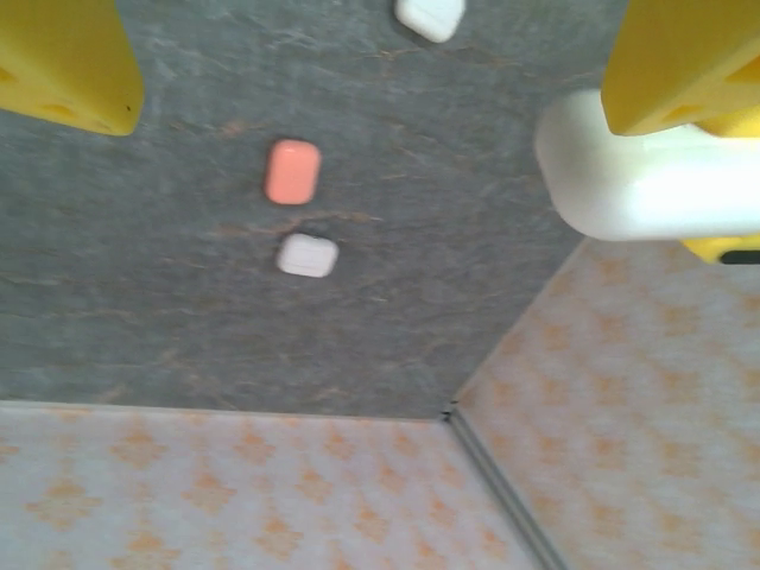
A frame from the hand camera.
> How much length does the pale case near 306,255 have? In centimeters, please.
around 6.3 centimeters
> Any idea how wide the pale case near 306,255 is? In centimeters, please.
around 4.3 centimeters
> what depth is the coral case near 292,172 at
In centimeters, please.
around 41.8 centimeters
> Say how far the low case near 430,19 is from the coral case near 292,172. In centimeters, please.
around 17.5 centimeters
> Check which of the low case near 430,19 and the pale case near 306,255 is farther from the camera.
the pale case
